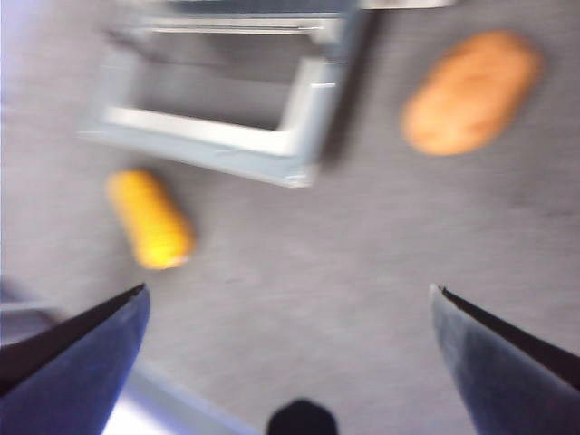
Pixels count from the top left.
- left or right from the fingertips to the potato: Right
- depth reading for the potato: 11 inches
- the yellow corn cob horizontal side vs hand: Left
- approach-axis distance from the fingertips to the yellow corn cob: 10 inches
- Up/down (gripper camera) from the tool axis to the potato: Up
